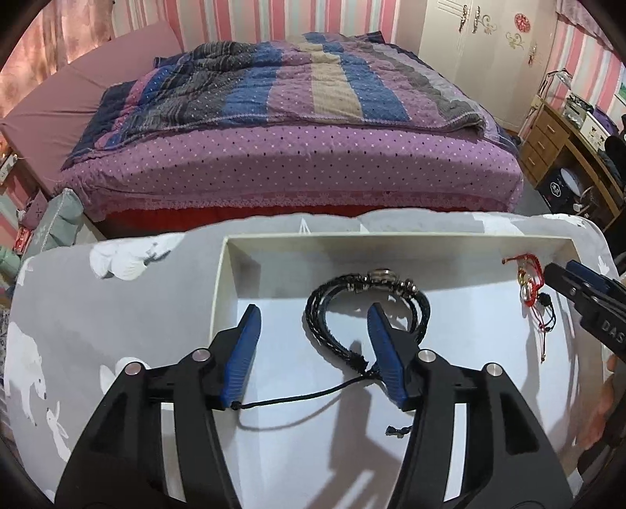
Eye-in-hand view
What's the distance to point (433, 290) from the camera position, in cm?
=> 15.0 cm
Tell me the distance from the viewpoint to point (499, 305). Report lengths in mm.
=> 143 mm
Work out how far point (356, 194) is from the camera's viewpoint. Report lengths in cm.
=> 82.4 cm
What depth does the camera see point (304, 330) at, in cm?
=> 13.6 cm
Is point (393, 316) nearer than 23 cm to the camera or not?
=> yes
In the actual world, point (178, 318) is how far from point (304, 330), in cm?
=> 8.1 cm
